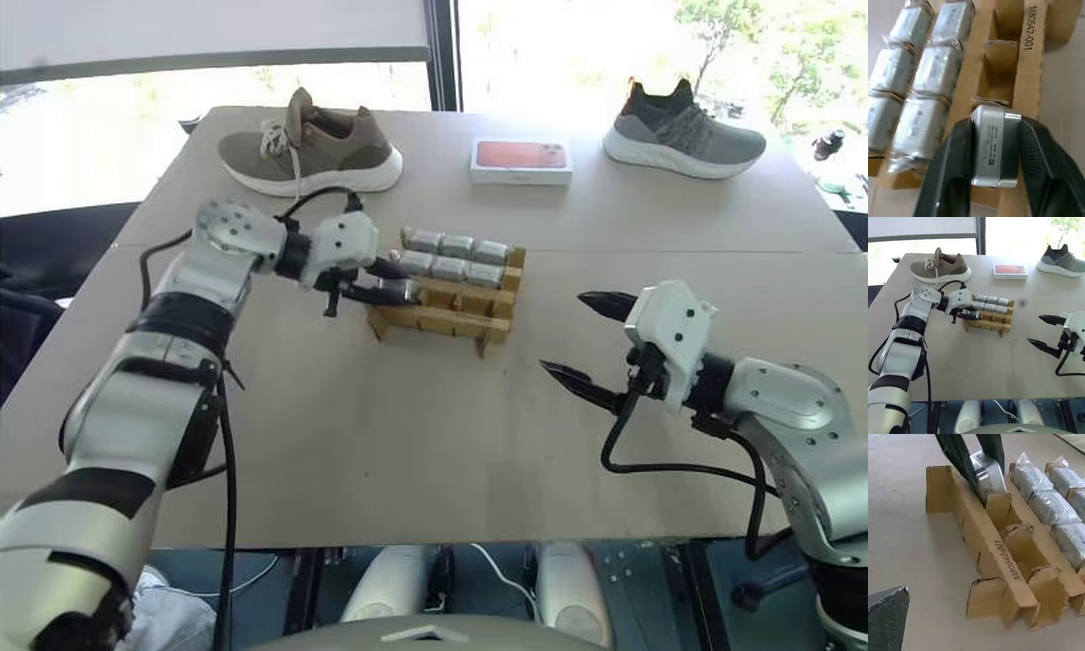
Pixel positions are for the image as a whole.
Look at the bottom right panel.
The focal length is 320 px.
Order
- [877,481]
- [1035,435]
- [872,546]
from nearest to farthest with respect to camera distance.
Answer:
[872,546] → [877,481] → [1035,435]

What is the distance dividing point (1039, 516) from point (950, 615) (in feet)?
0.39

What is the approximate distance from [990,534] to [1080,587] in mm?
81

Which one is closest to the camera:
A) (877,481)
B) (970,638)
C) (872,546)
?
(970,638)

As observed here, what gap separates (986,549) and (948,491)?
90 millimetres

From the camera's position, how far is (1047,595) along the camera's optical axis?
23.7 centimetres

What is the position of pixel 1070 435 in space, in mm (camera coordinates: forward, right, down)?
(476, 139, -156)

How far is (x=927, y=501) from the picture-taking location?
0.31 meters

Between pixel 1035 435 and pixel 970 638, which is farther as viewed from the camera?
pixel 1035 435

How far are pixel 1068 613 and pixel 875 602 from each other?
20.0cm

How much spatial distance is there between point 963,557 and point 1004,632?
8.2 cm

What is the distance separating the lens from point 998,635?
0.23 m

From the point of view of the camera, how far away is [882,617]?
0.08 m

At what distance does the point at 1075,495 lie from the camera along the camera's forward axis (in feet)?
1.02

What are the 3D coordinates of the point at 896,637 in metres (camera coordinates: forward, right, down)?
(0.091, -0.023, 0.028)

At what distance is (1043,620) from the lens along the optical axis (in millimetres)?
235

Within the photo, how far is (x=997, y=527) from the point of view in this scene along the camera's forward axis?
29.7 centimetres

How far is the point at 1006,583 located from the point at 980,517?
0.240 ft

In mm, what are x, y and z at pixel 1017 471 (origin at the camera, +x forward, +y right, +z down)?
(320, 41, -69)

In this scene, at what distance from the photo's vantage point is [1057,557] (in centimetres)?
24.9

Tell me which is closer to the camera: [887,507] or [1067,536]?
[1067,536]

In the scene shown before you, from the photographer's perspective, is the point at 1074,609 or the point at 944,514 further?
the point at 944,514

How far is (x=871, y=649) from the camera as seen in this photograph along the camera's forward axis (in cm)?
7.3
